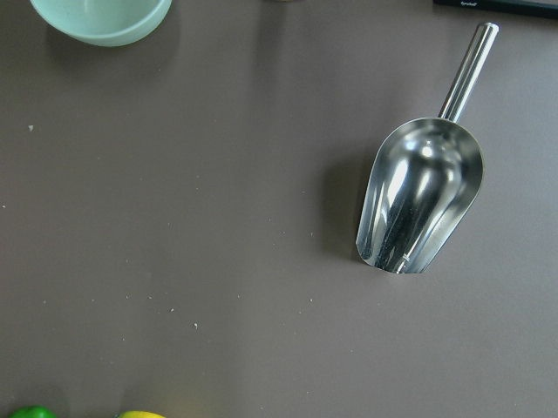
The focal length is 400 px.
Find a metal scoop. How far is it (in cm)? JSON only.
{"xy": [418, 196], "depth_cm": 37.7}
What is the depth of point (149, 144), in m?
0.40
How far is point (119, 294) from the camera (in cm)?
38.9
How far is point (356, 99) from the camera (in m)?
0.41
